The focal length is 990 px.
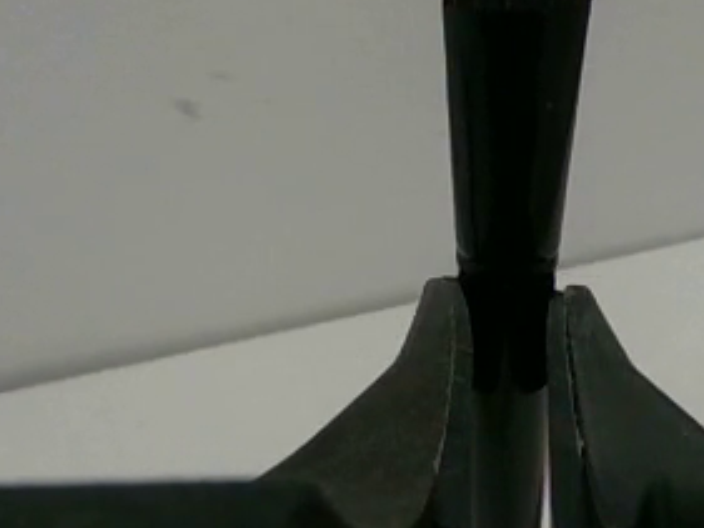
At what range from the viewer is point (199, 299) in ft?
1.611

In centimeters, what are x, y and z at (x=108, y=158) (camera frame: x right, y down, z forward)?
(-10.1, -4.5, 43.9)

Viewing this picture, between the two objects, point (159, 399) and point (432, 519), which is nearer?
point (432, 519)

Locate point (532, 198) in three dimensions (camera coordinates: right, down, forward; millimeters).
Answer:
(23, -8, 126)

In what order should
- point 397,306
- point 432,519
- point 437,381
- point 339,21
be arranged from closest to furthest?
point 432,519 < point 437,381 < point 339,21 < point 397,306

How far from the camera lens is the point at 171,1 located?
15.11 inches

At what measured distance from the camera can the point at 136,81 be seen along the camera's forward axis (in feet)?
1.345

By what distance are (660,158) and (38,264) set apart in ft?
0.939

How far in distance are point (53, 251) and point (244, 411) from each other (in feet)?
0.370

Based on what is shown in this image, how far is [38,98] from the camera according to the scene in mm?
421

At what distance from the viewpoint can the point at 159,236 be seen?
18.36 inches

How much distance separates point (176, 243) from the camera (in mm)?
468

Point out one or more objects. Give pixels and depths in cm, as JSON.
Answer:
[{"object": "black-handled brush", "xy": [522, 31], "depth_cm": 11.3}]

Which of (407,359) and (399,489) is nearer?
(399,489)

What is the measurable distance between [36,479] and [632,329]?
0.908ft

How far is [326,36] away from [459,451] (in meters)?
0.310

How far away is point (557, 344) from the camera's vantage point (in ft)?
0.391

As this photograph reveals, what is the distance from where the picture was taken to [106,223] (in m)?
0.464
